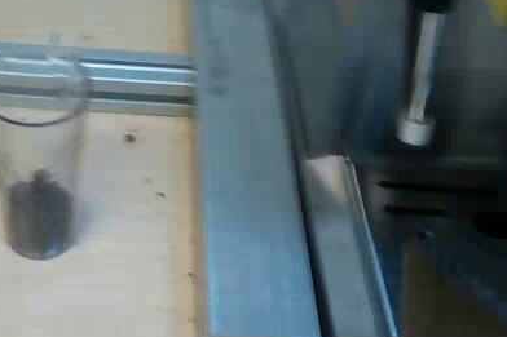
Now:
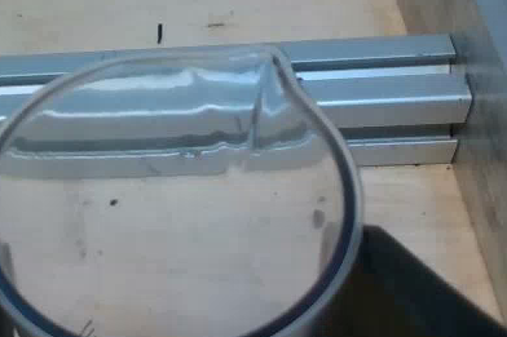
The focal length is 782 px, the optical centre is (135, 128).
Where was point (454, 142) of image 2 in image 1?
[189, 106]
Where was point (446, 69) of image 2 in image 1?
[186, 71]
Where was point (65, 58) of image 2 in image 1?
[4, 45]
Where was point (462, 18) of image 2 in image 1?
[194, 48]
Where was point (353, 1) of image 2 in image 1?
[161, 33]
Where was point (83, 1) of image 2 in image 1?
[14, 15]
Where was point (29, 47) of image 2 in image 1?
out of view
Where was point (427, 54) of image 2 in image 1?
[178, 63]
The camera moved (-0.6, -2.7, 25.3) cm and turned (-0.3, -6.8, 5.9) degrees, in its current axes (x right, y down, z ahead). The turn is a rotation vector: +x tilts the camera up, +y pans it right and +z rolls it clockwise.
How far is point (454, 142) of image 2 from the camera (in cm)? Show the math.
In image 1: (189, 106)
Lens distortion: small
Corrected for the turn = (189, 106) rotated by (0.3, 6.8, -5.9) degrees = (281, 91)
Shift in x = 281 - 454 = -173 px
Pixels from centre = 281 - 135 = 146 px
Depth = (focal length * move right - pixels from centre * move ahead) / shift = (782 * (-0.6) - 146 * 25.3) / (-173) = (-469.2 - 3693.8) / (-173) = -4163 / (-173) = 24.1 cm
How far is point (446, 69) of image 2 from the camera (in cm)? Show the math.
In image 1: (186, 71)
Lens distortion: small
Corrected for the turn = (186, 71) rotated by (0.3, 6.8, -5.9) degrees = (274, 56)
Shift in x = 274 - 446 = -172 px
Pixels from centre = 274 - 135 = 139 px
Depth = (focal length * move right - pixels from centre * move ahead) / shift = (782 * (-0.6) - 139 * 25.3) / (-172) = (-469.2 - 3516.7) / (-172) = -3985.9 / (-172) = 23.2 cm
